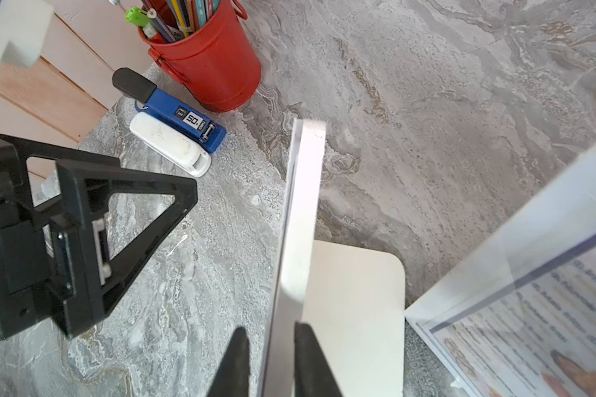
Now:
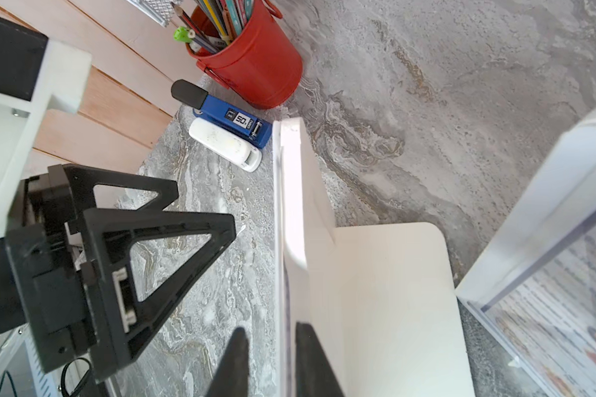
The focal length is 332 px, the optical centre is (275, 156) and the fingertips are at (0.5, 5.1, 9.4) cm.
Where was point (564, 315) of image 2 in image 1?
[528, 338]
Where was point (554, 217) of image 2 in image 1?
[544, 239]
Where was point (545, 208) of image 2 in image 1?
[537, 230]
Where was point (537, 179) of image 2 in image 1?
[537, 199]
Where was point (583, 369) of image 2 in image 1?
[535, 390]
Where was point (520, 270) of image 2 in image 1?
[488, 292]
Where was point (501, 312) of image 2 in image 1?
[453, 333]
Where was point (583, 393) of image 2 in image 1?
out of view
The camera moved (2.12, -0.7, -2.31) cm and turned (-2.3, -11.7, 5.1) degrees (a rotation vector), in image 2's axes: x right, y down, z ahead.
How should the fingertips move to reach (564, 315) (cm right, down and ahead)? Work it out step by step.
Same point in image 1: (528, 338)
Lens distortion: small
Without the rotation = (528, 338) rotated by (2.3, 11.7, -5.1) degrees = (668, 327)
Parallax in x = 668 - 564 = 104 px
Pixels from centre = 668 - 275 = 393 px
Depth = (focal length · move right - pixels from centre · move ahead) / parallax = (332 · 2.12 - 393 · (-2.31)) / 104 = (703.84 - (-907.83)) / 104 = 1611.67 / 104 = 15.5 cm
Right of the camera ≈ 13.6 cm
Down from the camera ≈ 6.9 cm
From the fingertips = (right, down, depth) - fingertips = (13.6, 6.9, 15.5) - (0.5, 5.1, 9.4) = (13.1, 1.8, 6.1) cm
Between the fingers? no
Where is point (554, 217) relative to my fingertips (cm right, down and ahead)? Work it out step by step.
Same point in image 1: (544, 239)
Lens distortion: small
Without the rotation = (544, 239) rotated by (2.3, 11.7, -5.1) degrees = (685, 209)
Parallax in x = 685 - 554 = 131 px
Pixels from centre = 685 - 275 = 410 px
Depth = (focal length · move right - pixels from centre · move ahead) / parallax = (332 · 2.12 - 410 · (-2.31)) / 131 = (703.84 - (-947.1)) / 131 = 1650.94 / 131 = 12.6 cm
Right of the camera ≈ 10.7 cm
Down from the camera ≈ 2.2 cm
From the fingertips = (right, down, depth) - fingertips = (10.7, 2.2, 12.6) - (0.5, 5.1, 9.4) = (10.2, -2.9, 3.2) cm
Between the fingers? no
